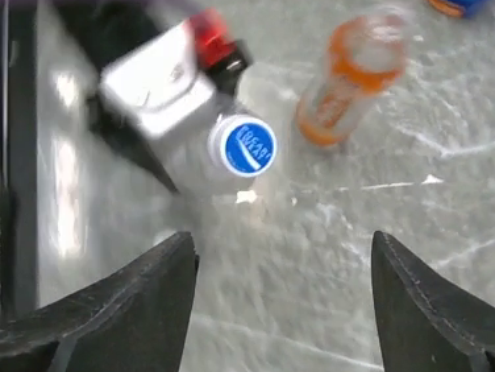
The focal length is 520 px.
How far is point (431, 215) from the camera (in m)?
0.58
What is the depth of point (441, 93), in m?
0.62
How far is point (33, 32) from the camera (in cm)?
54.4
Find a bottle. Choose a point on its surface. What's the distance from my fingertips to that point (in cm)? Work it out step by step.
Where the fingertips would meet: at (280, 244), depth ≈ 14.9 cm
Bottle: at (366, 48), depth ≈ 39.3 cm
Ahead = object depth - fingertip depth = 39.3 - 14.9 = 24.4 cm
Right of the fingertips ≈ 5.6 cm
Down from the fingertips ≈ -11.9 cm
Distance = √(ahead² + right² + down²) = √(24.4² + 5.6² + (-11.9)²) = 27.7 cm
